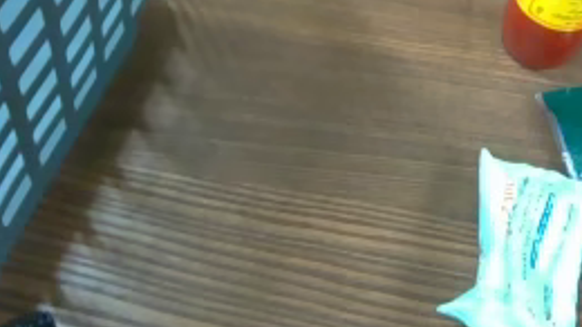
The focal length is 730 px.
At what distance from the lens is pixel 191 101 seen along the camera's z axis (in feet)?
1.577

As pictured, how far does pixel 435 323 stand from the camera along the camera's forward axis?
0.411 m

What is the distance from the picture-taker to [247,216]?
0.442 metres

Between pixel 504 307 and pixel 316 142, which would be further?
pixel 316 142

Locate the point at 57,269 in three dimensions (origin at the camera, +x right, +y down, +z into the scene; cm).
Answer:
(-12.2, 5.6, 42.5)

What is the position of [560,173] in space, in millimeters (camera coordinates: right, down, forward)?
(177, 8, 459)

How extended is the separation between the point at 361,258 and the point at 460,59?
169 mm

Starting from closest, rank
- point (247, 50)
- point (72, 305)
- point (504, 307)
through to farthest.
1. point (504, 307)
2. point (72, 305)
3. point (247, 50)

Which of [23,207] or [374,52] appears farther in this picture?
[374,52]

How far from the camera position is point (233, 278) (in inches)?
16.67

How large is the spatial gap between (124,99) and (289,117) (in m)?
0.104

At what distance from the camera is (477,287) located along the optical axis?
15.10 inches

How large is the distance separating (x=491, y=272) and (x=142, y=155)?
8.61 inches

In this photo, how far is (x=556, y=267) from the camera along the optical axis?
401 mm

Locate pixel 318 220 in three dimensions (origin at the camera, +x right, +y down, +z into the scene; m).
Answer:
(0.018, 0.033, 0.442)

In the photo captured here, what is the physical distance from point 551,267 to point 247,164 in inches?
7.54

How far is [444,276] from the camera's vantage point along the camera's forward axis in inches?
16.71

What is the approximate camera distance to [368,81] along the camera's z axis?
1.616 feet

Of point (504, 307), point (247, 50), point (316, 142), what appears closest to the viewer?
point (504, 307)

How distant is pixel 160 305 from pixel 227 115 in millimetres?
125

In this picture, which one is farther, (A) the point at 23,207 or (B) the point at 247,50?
(B) the point at 247,50

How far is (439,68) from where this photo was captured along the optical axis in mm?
500

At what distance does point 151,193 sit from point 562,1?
0.282 metres
